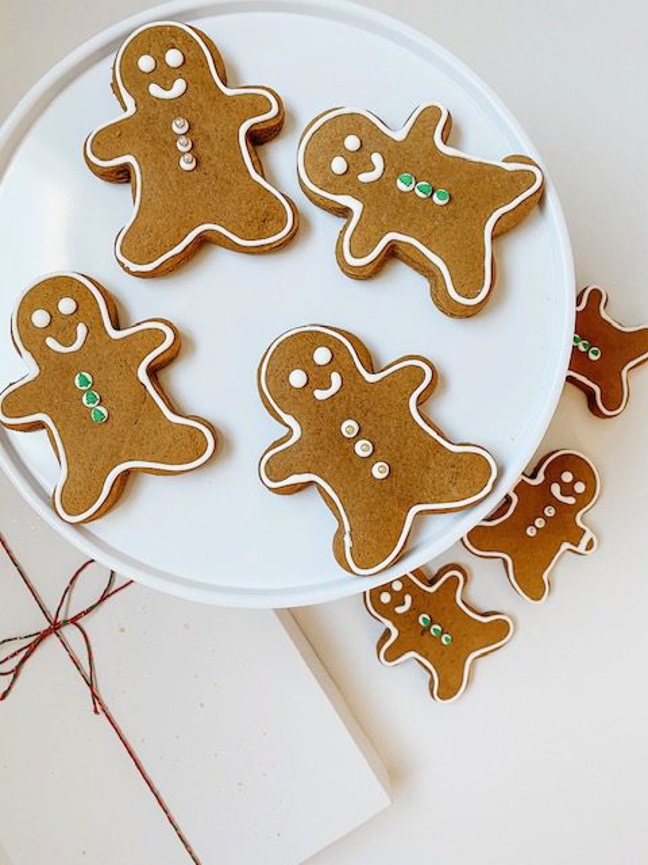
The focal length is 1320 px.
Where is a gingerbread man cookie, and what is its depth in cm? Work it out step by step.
Pixel: (188, 152)
Opposite edges: (155, 25), (212, 241)
Size in the image = √((212 − 155)² + (241 − 25)²) = 223 px
Physical size ≈ 8.9 cm
Depth = focal length × physical size ÷ size in the image = 1320 × 8.9 ÷ 223 = 52.7 cm
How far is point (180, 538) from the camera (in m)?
0.539
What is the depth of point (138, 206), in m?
0.524
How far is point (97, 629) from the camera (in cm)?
66.0
